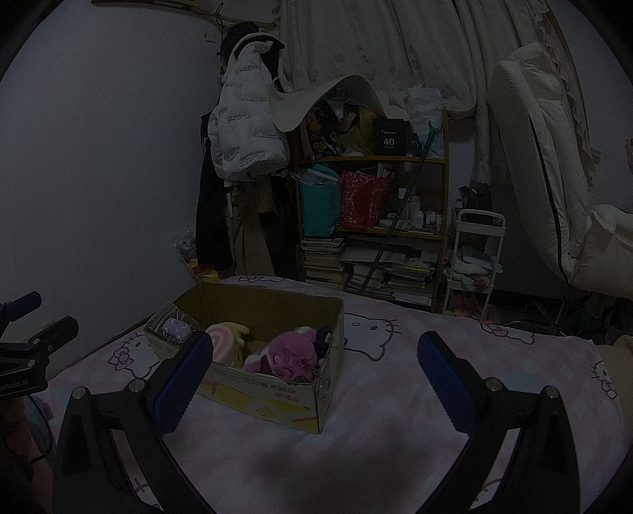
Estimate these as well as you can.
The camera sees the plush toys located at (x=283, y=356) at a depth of 0.20 metres.
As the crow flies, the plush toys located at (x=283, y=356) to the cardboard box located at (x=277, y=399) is 0.06 metres.
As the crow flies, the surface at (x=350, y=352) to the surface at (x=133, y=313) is 1.19 metres.
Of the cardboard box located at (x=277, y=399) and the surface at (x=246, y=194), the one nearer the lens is the cardboard box located at (x=277, y=399).
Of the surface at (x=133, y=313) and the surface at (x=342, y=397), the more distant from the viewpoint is the surface at (x=133, y=313).
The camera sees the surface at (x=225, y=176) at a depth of 0.89 metres.
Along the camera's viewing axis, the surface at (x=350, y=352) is 0.37 metres out.
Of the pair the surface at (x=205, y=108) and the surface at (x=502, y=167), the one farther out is the surface at (x=205, y=108).
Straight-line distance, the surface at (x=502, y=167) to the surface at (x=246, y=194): 1.22 metres.
